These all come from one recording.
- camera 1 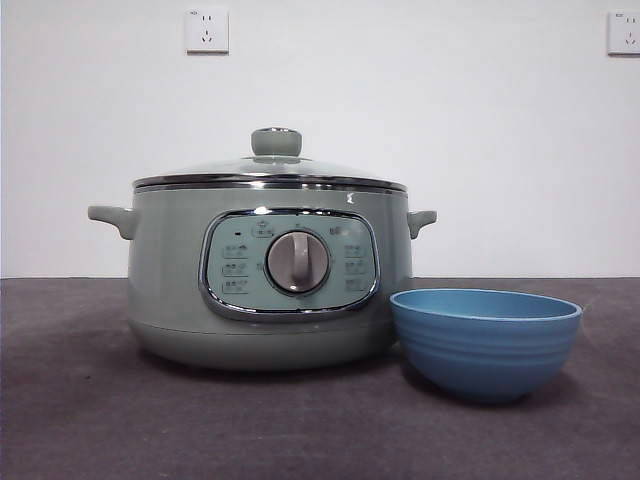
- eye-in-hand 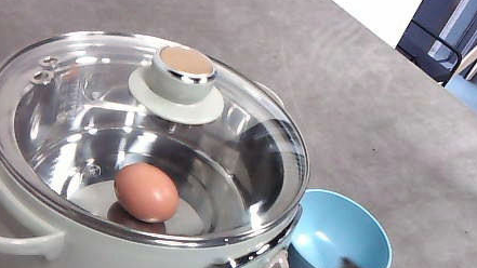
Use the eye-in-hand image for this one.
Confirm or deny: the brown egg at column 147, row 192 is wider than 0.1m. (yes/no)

No

